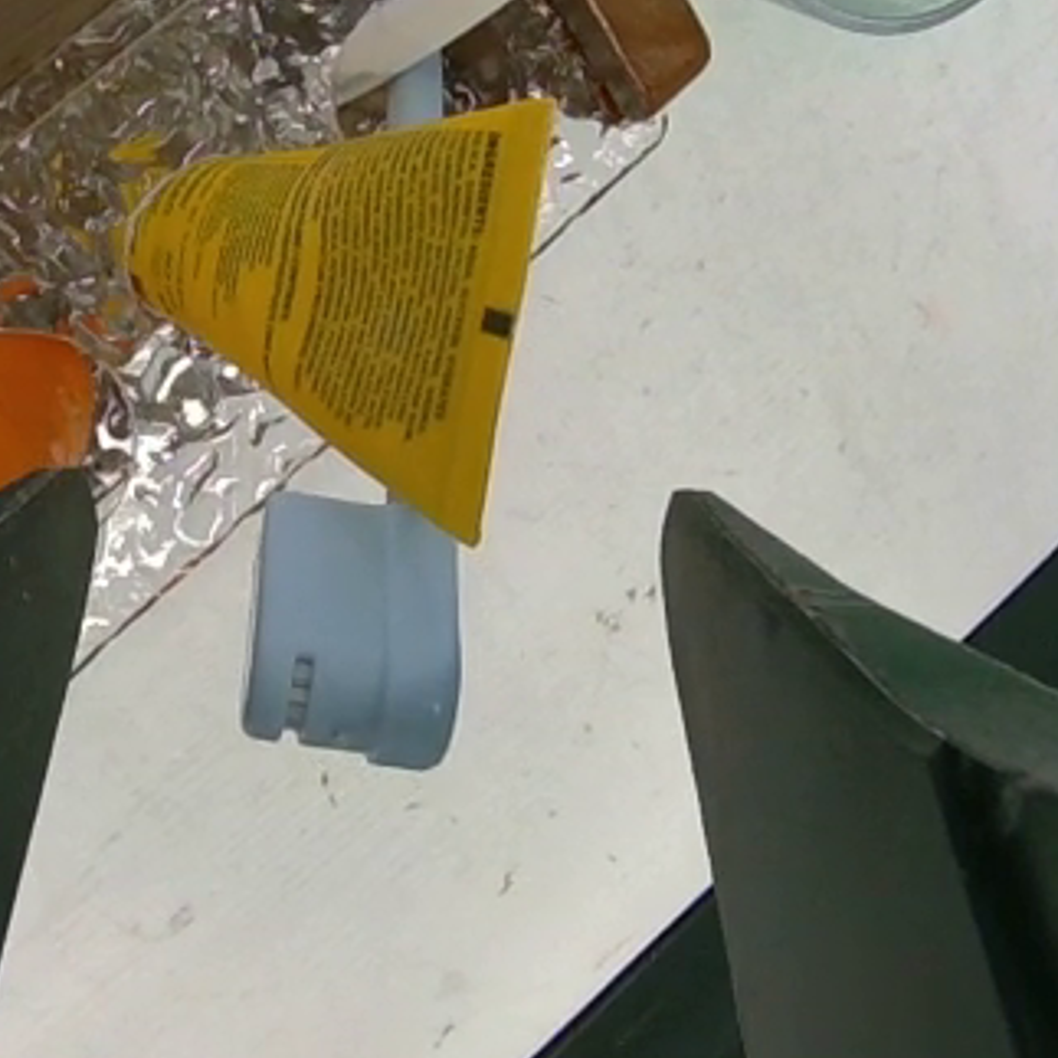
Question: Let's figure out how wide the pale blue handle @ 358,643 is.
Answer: 21 millimetres.

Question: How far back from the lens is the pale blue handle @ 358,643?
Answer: 131 millimetres.

